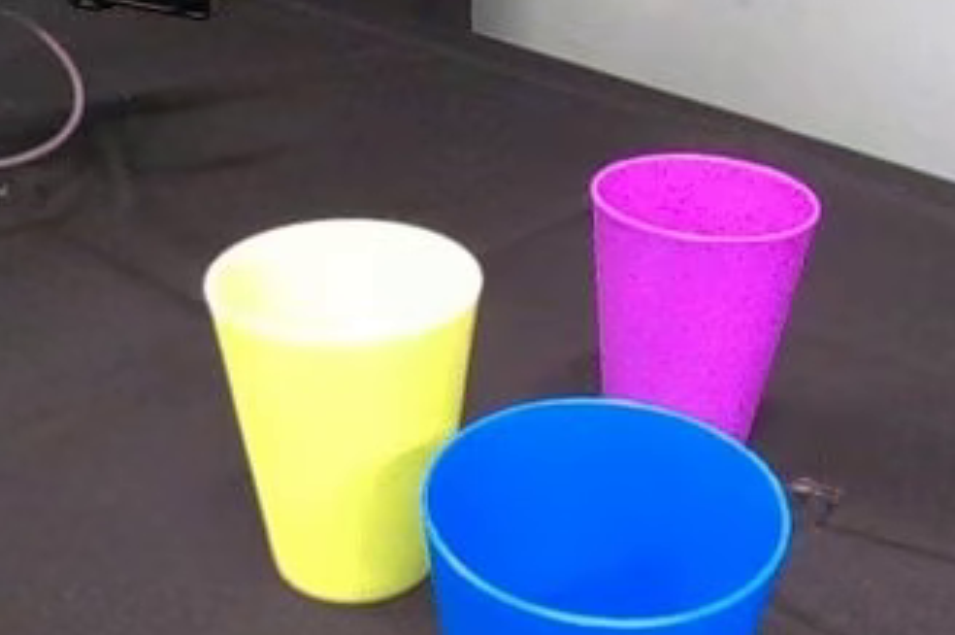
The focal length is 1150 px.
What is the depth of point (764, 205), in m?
0.343
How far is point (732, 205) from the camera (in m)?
0.350
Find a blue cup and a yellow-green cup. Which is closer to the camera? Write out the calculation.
Blue cup: at (607, 534), depth ≈ 23.7 cm
Yellow-green cup: at (295, 304), depth ≈ 29.1 cm
Comparison: 23.7 < 29.1
Answer: blue cup
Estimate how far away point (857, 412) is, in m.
0.380
